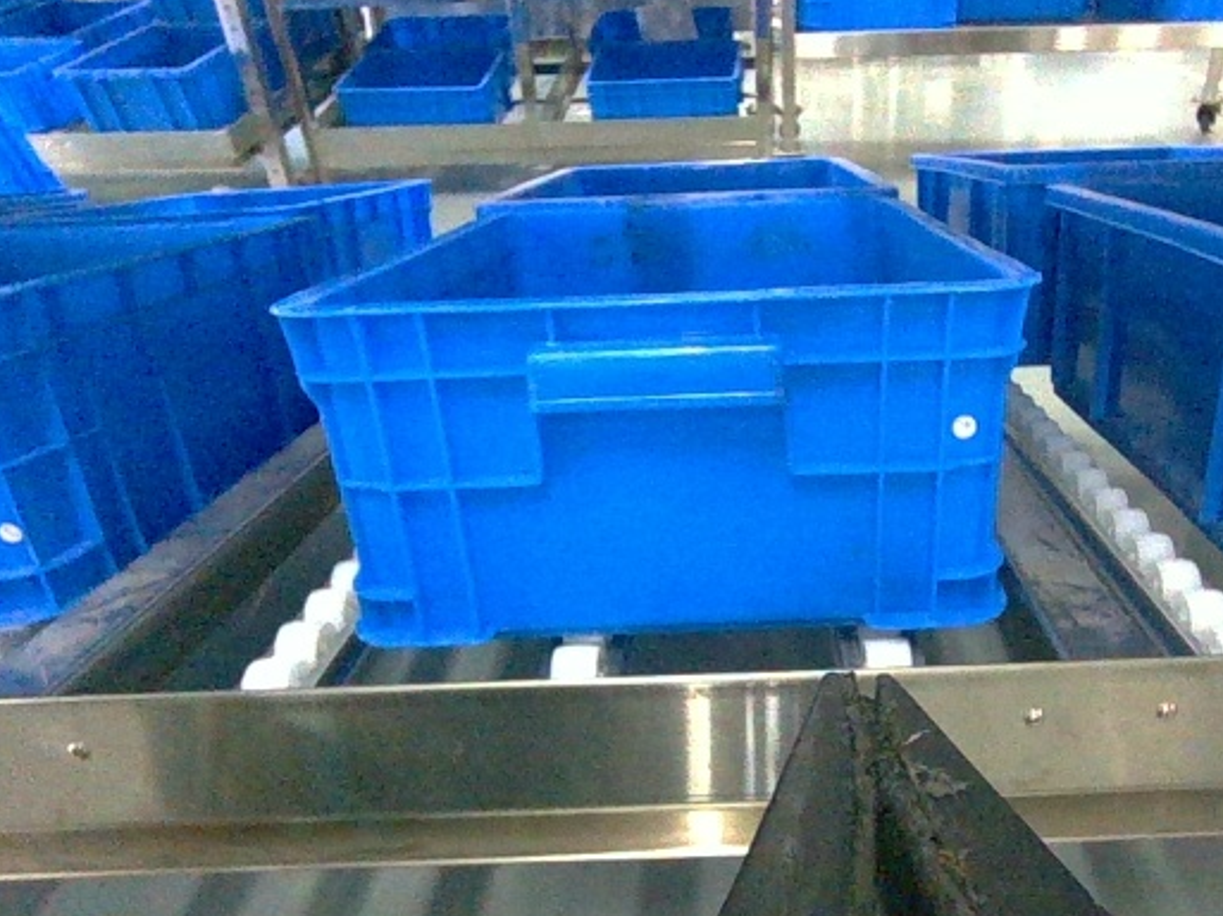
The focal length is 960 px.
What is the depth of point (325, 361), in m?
0.39
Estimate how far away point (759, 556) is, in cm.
43.7
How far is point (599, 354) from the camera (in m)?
0.38
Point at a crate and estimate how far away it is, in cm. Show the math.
Location: (714, 411)
Opposite edges: (327, 429), (1001, 404)
Apparent span = √((1001 - 327)² + (429 - 404)²) = 674 px
Physical span ≈ 28.9 cm
Depth = focal length × physical span / apparent span = 960 × 28.9 / 674 = 41.2 cm
